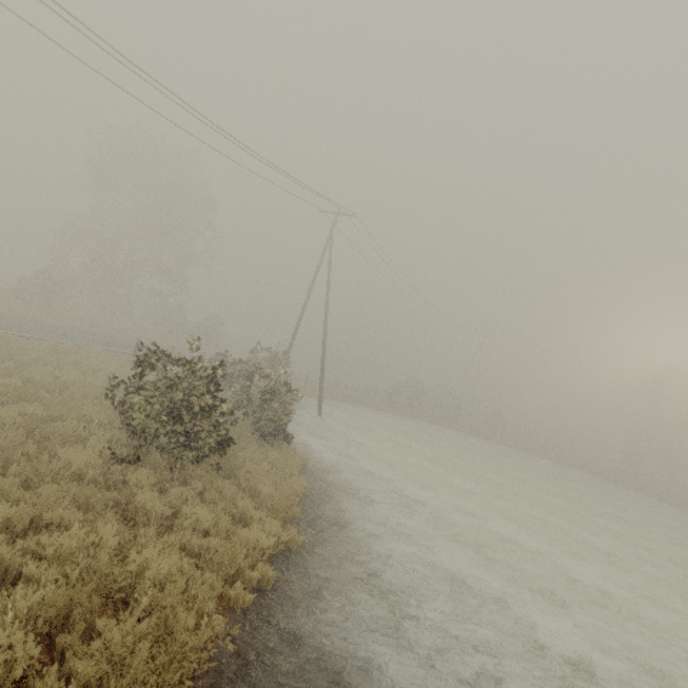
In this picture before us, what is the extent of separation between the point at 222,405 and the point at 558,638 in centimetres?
796

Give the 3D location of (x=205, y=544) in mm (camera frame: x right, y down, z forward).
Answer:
(-2183, 3114, 7061)

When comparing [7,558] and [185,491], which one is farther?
[185,491]

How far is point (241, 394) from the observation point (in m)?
14.6

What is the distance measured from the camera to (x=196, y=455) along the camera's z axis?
404 inches

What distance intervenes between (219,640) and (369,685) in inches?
77.5

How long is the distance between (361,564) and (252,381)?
7455mm

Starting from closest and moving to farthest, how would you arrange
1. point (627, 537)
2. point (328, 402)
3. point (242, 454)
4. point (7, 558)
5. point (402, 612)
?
point (7, 558) → point (402, 612) → point (242, 454) → point (627, 537) → point (328, 402)

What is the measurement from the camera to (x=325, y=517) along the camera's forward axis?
10994mm

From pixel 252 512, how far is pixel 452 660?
3.98m

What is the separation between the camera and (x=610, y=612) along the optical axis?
1183 centimetres

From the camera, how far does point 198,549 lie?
7093 millimetres

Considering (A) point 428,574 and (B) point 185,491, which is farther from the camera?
(A) point 428,574

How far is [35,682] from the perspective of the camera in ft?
12.8

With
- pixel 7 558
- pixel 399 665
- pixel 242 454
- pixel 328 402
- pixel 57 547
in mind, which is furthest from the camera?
pixel 328 402

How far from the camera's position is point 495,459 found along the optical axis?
113ft

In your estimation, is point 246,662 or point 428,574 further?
point 428,574

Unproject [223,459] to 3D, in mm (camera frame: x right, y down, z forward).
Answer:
(-3115, 2964, 11591)

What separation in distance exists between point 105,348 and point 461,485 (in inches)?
751

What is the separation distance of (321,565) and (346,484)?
19.7ft
